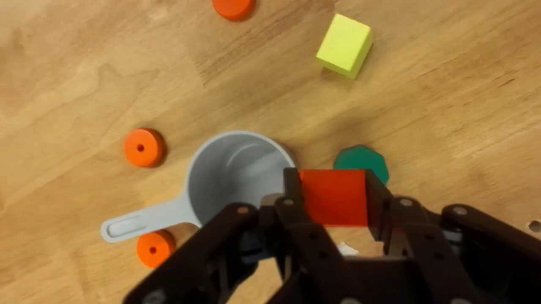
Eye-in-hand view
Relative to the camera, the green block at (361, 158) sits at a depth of 9 inches.
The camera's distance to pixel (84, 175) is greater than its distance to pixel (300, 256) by 9 inches.
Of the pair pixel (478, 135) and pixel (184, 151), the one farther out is pixel (184, 151).
